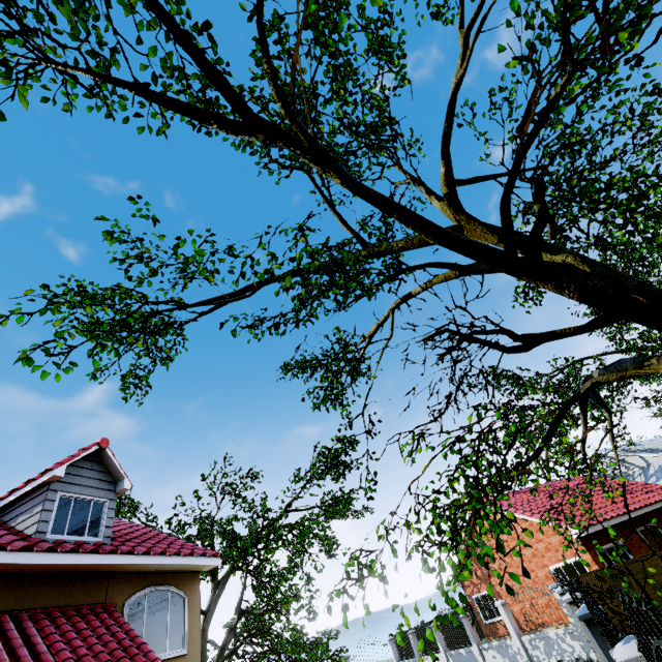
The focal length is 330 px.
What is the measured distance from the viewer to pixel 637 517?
57.5ft

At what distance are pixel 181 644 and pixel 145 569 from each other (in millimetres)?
2440

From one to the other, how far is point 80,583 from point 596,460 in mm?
38844

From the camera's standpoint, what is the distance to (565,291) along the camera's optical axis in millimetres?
4047

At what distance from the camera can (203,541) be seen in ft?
70.8

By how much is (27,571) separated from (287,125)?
10965 mm

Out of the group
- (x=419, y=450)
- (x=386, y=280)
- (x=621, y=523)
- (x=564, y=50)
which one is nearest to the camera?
(x=564, y=50)

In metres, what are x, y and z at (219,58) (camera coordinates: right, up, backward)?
(-1.36, 3.34, -4.05)

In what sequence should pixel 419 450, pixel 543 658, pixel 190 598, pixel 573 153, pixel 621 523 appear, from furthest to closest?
pixel 621 523, pixel 543 658, pixel 190 598, pixel 573 153, pixel 419 450

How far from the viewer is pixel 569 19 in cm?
402

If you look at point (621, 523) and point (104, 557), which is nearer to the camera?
point (104, 557)

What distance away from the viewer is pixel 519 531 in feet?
60.0

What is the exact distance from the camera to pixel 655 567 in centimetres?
1102

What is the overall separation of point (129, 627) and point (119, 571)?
1.59 m

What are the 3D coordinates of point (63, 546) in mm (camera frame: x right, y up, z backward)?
(-6346, -5118, -7855)

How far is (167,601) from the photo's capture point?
9.80 m

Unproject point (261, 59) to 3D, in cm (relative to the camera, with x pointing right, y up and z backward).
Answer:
(-119, 462, -563)

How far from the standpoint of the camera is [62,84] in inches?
215

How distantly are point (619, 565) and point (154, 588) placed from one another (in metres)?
15.6

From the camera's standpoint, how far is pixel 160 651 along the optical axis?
29.5 feet

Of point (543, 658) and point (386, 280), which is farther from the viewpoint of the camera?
point (543, 658)

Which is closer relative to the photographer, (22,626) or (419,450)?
(419,450)

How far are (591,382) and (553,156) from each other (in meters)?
4.74
